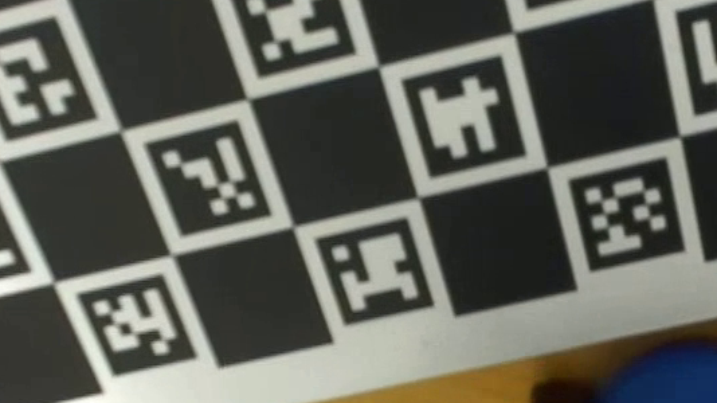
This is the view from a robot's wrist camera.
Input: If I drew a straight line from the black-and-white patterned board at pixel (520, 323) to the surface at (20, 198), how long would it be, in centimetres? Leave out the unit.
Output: 7.8
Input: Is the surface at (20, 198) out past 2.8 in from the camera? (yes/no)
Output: Yes.
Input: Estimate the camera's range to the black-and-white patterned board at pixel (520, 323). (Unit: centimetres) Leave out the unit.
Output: 15.2
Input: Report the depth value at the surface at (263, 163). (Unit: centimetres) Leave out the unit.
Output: 15.4
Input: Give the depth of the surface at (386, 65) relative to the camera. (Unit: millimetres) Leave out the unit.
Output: 146
